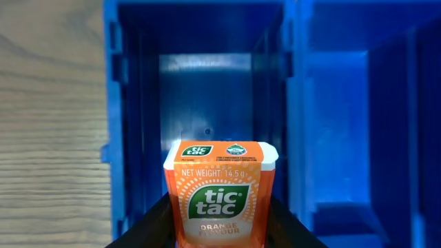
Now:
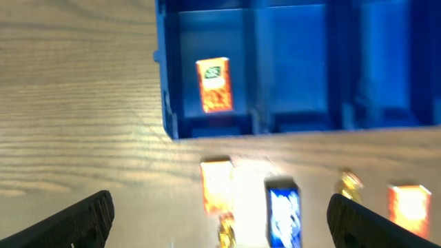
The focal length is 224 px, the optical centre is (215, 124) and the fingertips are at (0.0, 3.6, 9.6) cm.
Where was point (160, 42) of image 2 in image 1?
[113, 131]
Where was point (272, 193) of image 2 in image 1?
out of view
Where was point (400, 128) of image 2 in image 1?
out of view
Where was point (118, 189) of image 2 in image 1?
out of view
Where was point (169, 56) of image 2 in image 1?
[130, 153]
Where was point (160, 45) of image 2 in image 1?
[114, 137]
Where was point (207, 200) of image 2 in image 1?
out of view
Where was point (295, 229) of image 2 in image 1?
out of view
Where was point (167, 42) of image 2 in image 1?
[126, 129]
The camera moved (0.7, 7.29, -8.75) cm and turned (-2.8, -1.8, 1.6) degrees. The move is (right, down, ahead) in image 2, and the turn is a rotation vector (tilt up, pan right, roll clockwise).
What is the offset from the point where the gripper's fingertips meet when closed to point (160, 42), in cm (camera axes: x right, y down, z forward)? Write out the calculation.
In image 1: (113, 131)
Lens distortion: small
Corrected for the turn = (113, 131) rotated by (2.8, 1.8, -1.6) degrees = (122, 123)
Shift in y = 123 - 42 = 81 px
Pixels from centre = 123 - 124 = -1 px
Depth = (focal length * move down - pixels from centre * move ahead) / shift = (224 * 7.29 - (-1) * (-8.75)) / 81 = (1632.96 - 8.75) / 81 = 1624.21 / 81 = 20.1 cm
Right of the camera = (x - centre x) * depth / focal length = (160 - 215) * 20.1 / 224 = -4.9 cm
Down from the camera = (y - centre y) * depth / focal length = (42 - 124) * 20.1 / 224 = -7.4 cm
Offset = (right, down, depth) - fingertips = (-4.9, -7.4, 20.1) - (0.0, 3.6, 9.6) = (-4.9, -11.0, 10.5) cm
Between the fingers? no
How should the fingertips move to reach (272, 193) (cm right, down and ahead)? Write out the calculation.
In image 1: out of view, so can't triangulate
Estimated depth ~ 27.0 cm
Right of the camera = (x - centre x) * depth / focal length = (272 - 215) * 27.0 / 224 = 6.9 cm
Down from the camera = (y - centre y) * depth / focal length = (193 - 124) * 27.0 / 224 = 8.3 cm
Offset = (right, down, depth) - fingertips = (6.9, 8.3, 27.0) - (0.0, 3.6, 9.6) = (6.9, 4.7, 17.4) cm
Between the fingers? no
